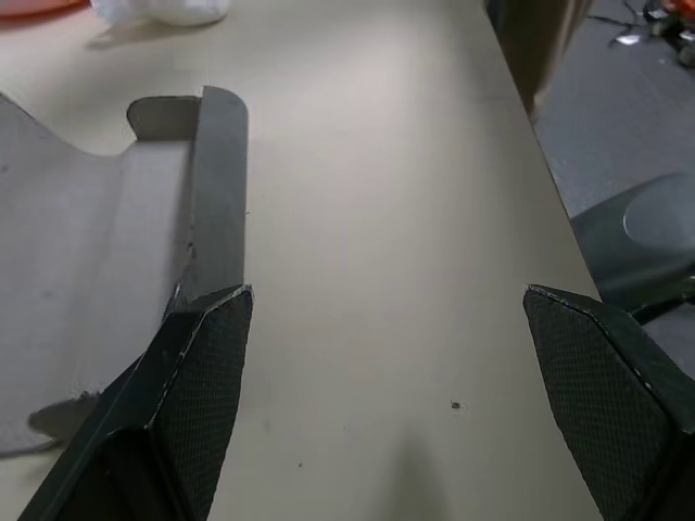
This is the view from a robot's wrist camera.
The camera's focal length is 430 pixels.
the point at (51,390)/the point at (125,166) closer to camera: The point at (51,390)
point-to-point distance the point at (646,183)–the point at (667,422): 36.3 centimetres
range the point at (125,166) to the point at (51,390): 11.9 centimetres
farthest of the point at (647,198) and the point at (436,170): The point at (647,198)
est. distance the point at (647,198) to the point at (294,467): 34.7 centimetres
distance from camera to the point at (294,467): 12.5 centimetres
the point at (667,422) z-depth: 5.6 centimetres
